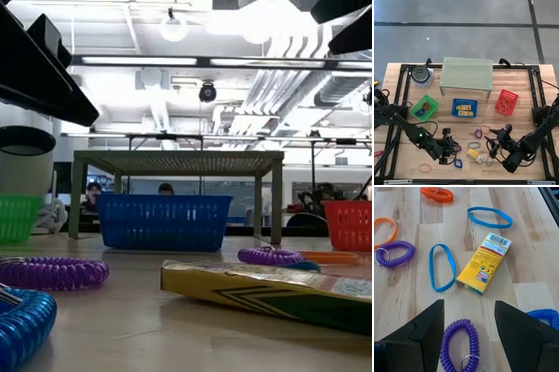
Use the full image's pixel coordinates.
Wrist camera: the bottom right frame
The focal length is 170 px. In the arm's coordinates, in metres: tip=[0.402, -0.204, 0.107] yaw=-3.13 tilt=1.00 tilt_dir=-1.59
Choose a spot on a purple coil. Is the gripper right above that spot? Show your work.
Purple coil: at (461, 340)
Where the gripper would land: (461, 346)
Offset right in the image ≈ 0.000 m
Offset up in the image ≈ 0.006 m
Image right, in the arm's axes = (cos(yaw), sin(yaw)) = (cos(-3.13), sin(-3.13)) = (-1.000, -0.012)
Image up, in the arm's axes = (-sin(yaw), cos(yaw)) = (0.012, -1.000)
Move = offset right × image right + offset up × image up = 0.000 × (-1.000, -0.012) + 0.006 × (0.012, -1.000) = (0.000, -0.006) m
Target = tip + move = (0.402, -0.204) + (0.000, -0.006) = (0.402, -0.210) m
Distance to move = √(0.000² + (-0.006)²) = 0.006 m
Lined up (within 0.02 m)? 0.006 < 0.02, so yes
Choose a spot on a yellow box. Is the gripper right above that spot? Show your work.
Yellow box: at (484, 263)
Where the gripper would land: (461, 346)
Offset right in the image ≈ 0.031 m
Offset up in the image ≈ 0.096 m
Image right, in the arm's axes = (cos(yaw), sin(yaw)) = (cos(-3.13), sin(-3.13)) = (-1.000, -0.012)
Image up, in the arm's axes = (-sin(yaw), cos(yaw)) = (0.012, -1.000)
Move = offset right × image right + offset up × image up = 0.031 × (-1.000, -0.012) + 0.096 × (0.012, -1.000) = (-0.030, -0.096) m
Target = tip + move = (0.402, -0.204) + (-0.030, -0.096) = (0.372, -0.300) m
Distance to move = √((-0.030)² + (-0.096)²) = 0.101 m
Lined up (within 0.02 m)? 0.101 ≥ 0.02, so no
